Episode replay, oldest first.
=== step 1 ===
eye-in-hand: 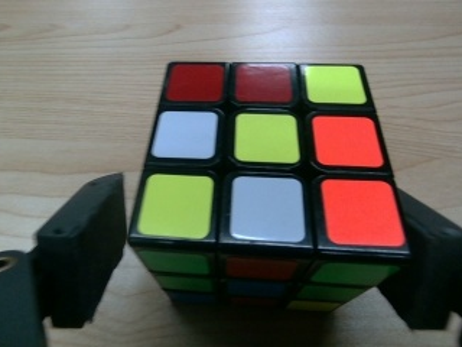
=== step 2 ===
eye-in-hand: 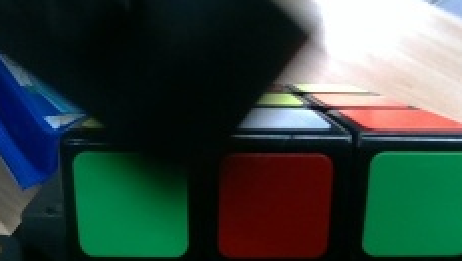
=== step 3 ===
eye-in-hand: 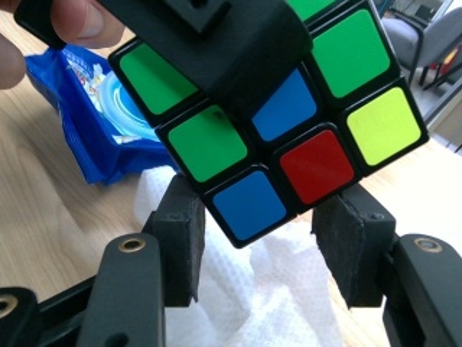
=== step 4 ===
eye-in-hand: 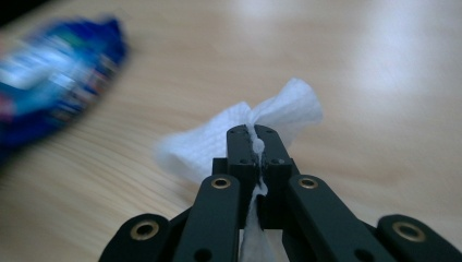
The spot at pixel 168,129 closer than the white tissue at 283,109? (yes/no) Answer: No.
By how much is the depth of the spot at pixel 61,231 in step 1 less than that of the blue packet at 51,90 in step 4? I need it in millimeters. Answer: 158 mm.
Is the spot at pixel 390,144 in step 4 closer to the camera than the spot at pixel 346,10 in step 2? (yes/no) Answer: Yes.
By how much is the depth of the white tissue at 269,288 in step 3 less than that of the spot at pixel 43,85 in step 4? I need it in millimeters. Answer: 37 mm.
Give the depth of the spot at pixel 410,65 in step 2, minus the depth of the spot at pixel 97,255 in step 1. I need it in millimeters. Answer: 299 mm.
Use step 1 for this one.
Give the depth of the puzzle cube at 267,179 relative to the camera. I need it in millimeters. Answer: About 61 mm.
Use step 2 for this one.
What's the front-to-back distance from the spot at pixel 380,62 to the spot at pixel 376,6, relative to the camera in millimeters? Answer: About 88 mm.
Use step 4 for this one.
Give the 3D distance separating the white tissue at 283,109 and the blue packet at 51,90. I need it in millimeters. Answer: About 217 mm.
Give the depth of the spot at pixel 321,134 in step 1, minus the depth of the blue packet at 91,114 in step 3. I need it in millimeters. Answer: -122 mm.
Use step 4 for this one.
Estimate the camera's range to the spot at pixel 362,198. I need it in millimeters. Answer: About 132 mm.
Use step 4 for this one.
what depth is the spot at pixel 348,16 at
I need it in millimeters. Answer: About 256 mm.
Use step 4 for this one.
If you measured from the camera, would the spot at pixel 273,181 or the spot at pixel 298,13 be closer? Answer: The spot at pixel 273,181.
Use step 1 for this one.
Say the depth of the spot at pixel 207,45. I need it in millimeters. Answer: About 185 mm.
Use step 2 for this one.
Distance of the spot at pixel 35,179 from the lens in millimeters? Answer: About 176 mm.
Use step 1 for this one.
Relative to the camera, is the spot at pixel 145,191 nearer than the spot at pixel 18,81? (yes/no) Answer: Yes.
